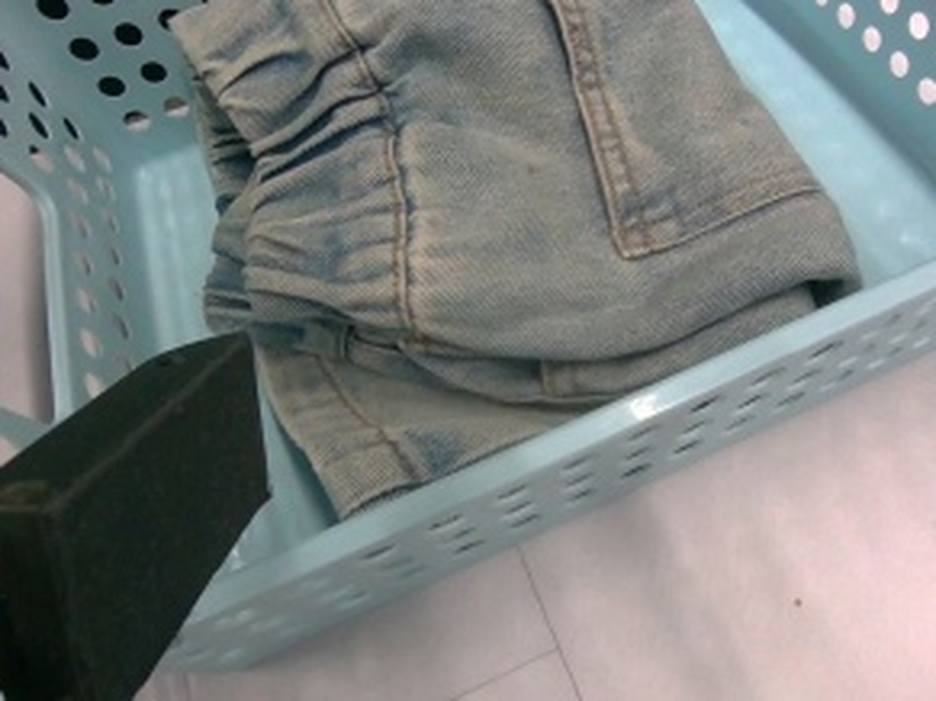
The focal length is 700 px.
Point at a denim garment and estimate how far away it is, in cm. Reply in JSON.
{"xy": [529, 217], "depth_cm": 18.4}
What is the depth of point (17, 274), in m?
0.25
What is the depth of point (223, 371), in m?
0.08
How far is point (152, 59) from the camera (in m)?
0.24
